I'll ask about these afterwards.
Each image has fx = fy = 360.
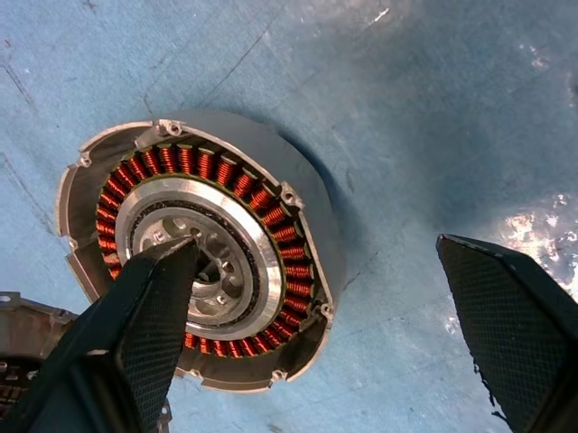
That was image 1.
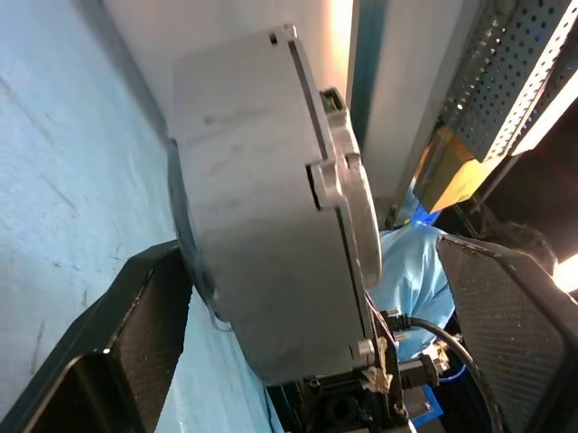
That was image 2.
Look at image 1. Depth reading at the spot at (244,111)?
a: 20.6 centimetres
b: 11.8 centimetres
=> b
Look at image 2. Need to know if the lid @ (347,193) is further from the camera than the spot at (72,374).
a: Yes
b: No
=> a
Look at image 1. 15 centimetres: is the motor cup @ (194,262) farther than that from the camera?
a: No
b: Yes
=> a
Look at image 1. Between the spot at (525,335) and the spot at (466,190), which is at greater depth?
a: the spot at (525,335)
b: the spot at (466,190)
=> b
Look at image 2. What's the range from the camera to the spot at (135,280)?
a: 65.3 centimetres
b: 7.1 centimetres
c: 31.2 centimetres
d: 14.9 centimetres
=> b
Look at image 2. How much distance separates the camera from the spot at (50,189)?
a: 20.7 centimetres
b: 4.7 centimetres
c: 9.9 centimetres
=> a
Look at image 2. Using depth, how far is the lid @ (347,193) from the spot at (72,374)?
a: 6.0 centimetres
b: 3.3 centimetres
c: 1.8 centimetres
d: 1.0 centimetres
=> a
